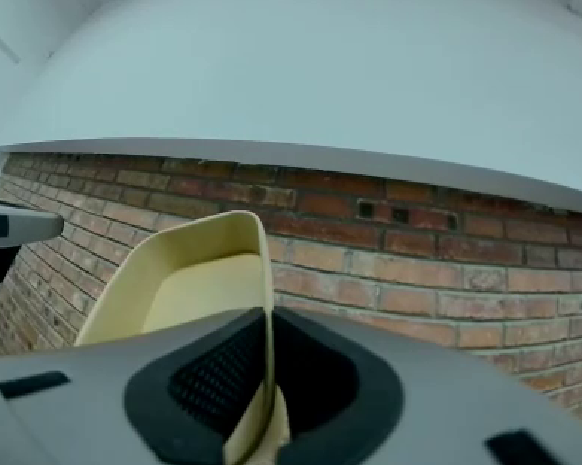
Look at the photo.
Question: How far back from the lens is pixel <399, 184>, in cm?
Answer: 46.1 cm.

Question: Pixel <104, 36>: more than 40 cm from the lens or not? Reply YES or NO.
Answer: YES.

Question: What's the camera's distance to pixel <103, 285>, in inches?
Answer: 19.4 in.

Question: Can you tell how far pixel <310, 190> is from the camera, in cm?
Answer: 48.6 cm.

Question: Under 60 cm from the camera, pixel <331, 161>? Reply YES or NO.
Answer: YES.

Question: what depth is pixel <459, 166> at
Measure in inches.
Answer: 12.8 in.

